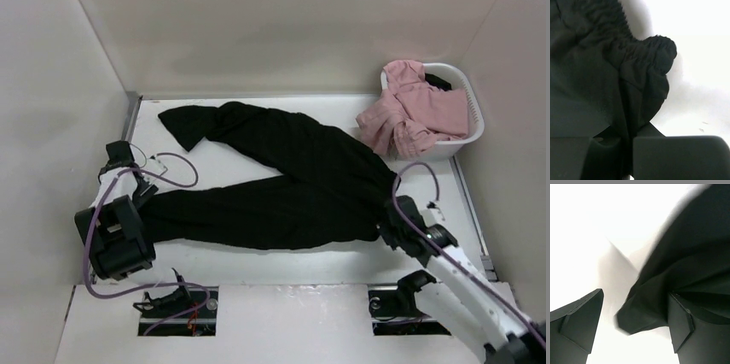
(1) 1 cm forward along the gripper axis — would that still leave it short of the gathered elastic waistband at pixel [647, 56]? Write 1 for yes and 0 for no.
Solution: 1
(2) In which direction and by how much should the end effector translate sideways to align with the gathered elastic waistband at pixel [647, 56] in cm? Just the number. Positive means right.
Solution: 1.2
